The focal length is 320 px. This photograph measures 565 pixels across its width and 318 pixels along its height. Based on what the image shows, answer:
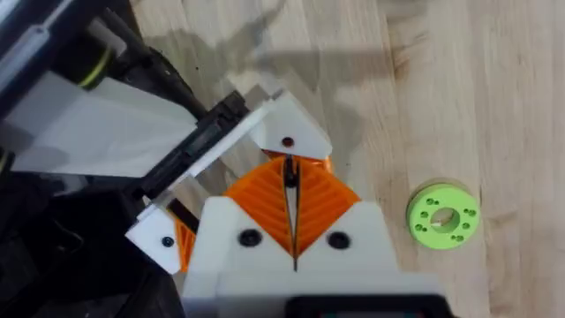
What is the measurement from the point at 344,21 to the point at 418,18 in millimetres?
84

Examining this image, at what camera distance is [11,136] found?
0.435 feet

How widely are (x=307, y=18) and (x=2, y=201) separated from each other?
1270 millimetres

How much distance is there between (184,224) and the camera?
10.38 inches

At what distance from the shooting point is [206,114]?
23.8cm

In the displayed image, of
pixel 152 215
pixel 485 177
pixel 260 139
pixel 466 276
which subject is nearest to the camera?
pixel 260 139

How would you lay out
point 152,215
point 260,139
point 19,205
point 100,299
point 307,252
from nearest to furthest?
point 307,252
point 260,139
point 152,215
point 19,205
point 100,299

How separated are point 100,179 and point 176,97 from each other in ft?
4.255

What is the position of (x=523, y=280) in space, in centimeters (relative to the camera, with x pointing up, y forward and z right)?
(-18.1, 46.2, 34.0)

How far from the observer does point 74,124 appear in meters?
0.148

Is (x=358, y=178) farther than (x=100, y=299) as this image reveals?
No

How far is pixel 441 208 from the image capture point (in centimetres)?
43.4

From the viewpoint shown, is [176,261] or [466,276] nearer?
[176,261]

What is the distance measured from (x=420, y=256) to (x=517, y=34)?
30.6 centimetres

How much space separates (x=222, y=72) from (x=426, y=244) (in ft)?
1.132

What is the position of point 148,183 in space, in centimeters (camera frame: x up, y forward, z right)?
(-2.1, 23.0, -9.8)

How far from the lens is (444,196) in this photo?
1.343 ft

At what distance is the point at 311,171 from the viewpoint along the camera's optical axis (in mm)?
166

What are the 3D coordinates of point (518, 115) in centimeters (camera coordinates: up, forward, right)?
(4.9, 40.0, 28.8)

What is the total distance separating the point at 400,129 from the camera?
40.9 centimetres

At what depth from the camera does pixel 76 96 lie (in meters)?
0.137

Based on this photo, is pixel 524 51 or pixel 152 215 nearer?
pixel 152 215

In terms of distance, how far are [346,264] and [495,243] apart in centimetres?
43.9
